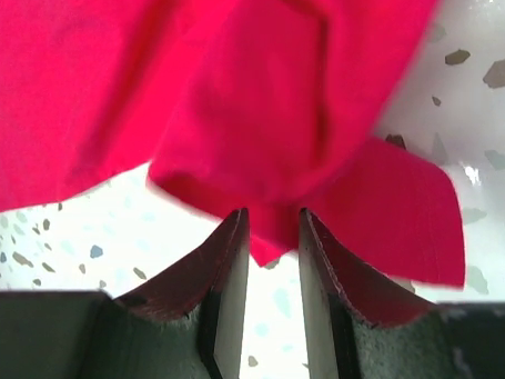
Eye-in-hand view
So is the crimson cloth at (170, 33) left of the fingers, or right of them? I'm going with left.
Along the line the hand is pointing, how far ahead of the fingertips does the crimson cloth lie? 14.1 centimeters.
